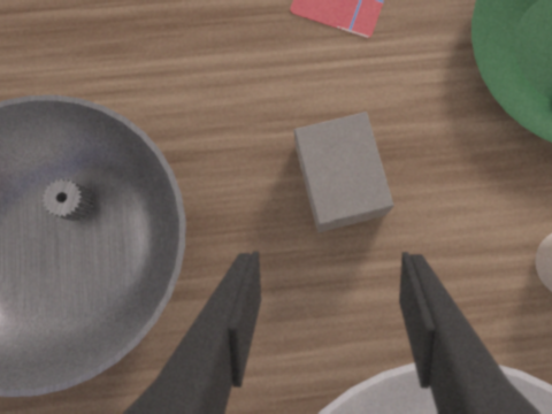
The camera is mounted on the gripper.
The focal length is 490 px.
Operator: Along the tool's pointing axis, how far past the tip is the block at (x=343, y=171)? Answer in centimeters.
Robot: 11.4 centimeters.
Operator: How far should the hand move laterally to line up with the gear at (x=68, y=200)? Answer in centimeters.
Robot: Left by 13.9 centimeters.
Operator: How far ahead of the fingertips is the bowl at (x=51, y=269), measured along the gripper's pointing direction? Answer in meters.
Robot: 0.106 meters.
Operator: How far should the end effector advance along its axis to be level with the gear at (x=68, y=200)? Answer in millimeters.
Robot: 110 millimeters.
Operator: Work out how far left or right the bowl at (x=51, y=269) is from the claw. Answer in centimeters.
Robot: Left by 15.4 centimeters.
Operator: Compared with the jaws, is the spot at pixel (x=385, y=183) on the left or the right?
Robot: Right.
